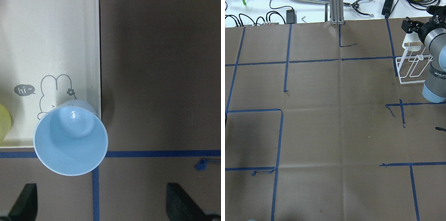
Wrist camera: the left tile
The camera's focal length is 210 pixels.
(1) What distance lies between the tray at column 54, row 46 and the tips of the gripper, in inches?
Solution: 7.5 in
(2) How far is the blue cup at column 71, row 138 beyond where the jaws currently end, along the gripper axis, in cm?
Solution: 13.4 cm
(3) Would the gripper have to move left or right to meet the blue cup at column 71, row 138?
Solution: left
